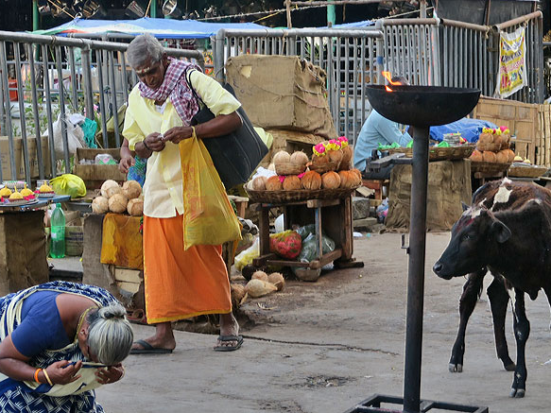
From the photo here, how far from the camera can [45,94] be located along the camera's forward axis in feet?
30.5

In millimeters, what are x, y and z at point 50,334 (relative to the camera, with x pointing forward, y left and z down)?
(4290, 927, 526)

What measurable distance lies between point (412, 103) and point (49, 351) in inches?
72.7

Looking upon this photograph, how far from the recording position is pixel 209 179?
6.23m

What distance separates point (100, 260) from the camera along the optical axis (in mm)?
7297

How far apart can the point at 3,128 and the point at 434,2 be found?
24.3 feet

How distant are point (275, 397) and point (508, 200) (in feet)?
5.11

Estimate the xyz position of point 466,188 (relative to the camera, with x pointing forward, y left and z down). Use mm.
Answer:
(10975, -2001, -189)

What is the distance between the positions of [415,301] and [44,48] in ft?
17.9

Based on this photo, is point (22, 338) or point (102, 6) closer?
point (22, 338)

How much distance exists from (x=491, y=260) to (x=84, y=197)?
450cm

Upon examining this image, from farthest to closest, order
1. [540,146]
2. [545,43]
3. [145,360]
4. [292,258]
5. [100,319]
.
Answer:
[545,43] → [540,146] → [292,258] → [145,360] → [100,319]

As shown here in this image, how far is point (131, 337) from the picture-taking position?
4278 millimetres

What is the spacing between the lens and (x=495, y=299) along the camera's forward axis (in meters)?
5.91

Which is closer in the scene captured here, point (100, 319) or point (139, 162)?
point (100, 319)

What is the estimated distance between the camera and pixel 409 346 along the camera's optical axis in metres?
4.49

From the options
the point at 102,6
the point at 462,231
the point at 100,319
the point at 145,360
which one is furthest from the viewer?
the point at 102,6

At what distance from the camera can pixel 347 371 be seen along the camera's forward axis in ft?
19.4

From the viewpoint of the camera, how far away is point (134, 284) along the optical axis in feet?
23.8

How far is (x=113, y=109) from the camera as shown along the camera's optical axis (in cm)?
989

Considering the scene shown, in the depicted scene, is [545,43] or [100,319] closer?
[100,319]

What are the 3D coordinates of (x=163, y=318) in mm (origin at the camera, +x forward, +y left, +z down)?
(6256, 675, 675)

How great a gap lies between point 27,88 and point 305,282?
4165mm
